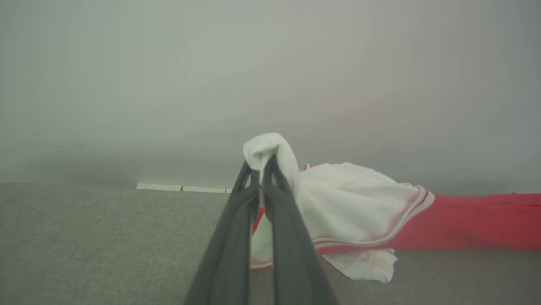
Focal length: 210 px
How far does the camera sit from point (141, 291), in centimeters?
14.8 cm
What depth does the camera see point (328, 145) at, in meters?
0.382 m
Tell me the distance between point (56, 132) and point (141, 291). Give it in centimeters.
36.6 cm
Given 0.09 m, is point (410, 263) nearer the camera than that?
no
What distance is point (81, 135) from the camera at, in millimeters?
356 mm
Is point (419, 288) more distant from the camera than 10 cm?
yes
